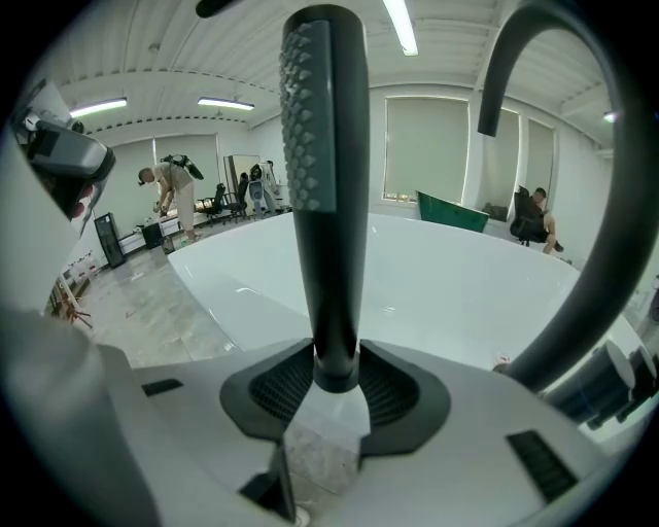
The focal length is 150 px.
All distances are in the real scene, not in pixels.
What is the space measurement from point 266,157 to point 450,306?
18.279ft

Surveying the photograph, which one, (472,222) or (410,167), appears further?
(410,167)

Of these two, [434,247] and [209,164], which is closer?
[434,247]

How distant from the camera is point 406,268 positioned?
2.452 ft

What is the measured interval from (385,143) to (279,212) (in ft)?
10.760

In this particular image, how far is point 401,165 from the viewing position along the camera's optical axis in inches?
111.38

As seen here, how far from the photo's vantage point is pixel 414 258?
719 mm

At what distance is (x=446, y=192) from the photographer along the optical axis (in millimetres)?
2592

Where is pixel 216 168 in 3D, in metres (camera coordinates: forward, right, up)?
(3.635, -3.508, 2.864)

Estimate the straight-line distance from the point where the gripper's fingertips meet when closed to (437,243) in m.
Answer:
0.754

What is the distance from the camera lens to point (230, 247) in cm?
47.0

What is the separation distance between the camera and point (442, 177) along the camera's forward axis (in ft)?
8.219

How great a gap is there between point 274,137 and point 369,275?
502.5cm

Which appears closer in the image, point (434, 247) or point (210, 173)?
point (434, 247)

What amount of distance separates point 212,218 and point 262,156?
96.84 inches

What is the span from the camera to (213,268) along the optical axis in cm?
38.1

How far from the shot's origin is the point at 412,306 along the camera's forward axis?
74.7 centimetres

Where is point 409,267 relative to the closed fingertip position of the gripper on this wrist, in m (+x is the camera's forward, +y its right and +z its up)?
(0.633, 0.393, 0.031)

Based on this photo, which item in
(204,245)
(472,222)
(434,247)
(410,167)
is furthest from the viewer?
(410,167)

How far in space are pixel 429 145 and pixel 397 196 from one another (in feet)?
4.127

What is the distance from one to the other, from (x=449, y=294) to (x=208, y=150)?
20.067ft

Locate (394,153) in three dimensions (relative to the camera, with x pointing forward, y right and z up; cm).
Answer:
(278.3, 132.0, 231.6)

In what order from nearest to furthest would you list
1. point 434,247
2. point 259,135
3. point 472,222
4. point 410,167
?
point 434,247, point 472,222, point 410,167, point 259,135

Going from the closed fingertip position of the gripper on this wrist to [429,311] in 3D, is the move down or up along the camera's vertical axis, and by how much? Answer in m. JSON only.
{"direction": "down", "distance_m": 0.197}

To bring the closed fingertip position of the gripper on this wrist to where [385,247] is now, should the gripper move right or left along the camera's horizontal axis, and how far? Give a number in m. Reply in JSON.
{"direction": "right", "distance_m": 0.283}

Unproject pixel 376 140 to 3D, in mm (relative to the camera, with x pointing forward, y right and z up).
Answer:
(2796, 944, 2651)

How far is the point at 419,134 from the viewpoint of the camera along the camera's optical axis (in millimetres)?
2342
